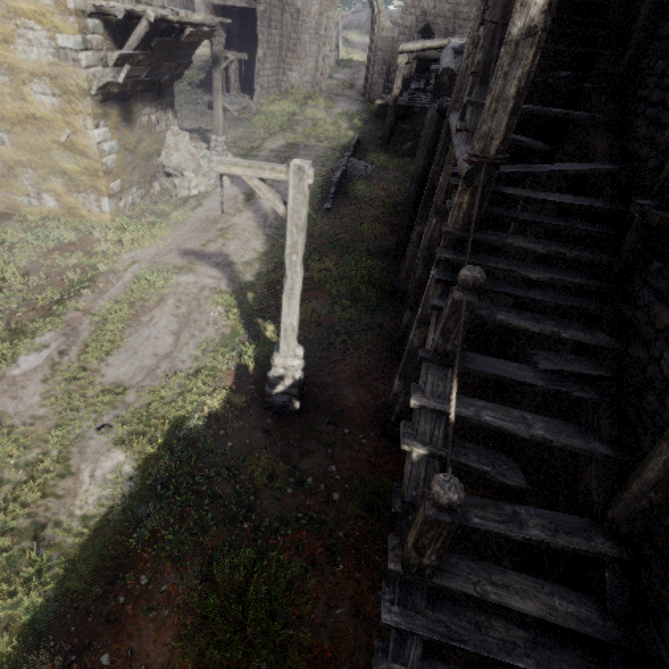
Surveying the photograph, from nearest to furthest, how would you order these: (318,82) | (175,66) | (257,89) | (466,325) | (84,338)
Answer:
1. (466,325)
2. (84,338)
3. (175,66)
4. (257,89)
5. (318,82)

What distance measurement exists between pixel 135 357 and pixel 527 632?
8.12 m

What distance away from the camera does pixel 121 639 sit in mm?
5473

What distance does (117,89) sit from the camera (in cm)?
1228

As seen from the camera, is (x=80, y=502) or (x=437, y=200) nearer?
(x=80, y=502)

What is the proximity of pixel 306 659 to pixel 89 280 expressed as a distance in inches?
402

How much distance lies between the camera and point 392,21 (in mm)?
61191

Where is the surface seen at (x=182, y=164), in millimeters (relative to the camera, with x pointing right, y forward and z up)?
(-6474, 17159, 7221)

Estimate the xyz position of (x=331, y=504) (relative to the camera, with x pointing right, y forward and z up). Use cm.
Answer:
(-6, 723, -275)

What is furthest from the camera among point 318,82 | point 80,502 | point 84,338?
point 318,82

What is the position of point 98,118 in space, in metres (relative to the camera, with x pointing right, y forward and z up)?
(-7.26, 12.22, 6.66)

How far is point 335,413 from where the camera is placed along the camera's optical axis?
873 centimetres

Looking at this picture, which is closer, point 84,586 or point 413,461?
point 413,461

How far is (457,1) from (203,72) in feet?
82.4

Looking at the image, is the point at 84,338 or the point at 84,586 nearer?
the point at 84,586

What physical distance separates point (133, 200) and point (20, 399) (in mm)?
9610

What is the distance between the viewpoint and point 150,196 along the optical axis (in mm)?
16029

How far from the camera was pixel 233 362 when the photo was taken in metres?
9.43

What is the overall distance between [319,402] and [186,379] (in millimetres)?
2817

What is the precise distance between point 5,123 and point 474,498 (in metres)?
16.2

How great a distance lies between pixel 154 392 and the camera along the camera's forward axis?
8.42 m

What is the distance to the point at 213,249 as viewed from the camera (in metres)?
13.2

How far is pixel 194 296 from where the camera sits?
11123mm
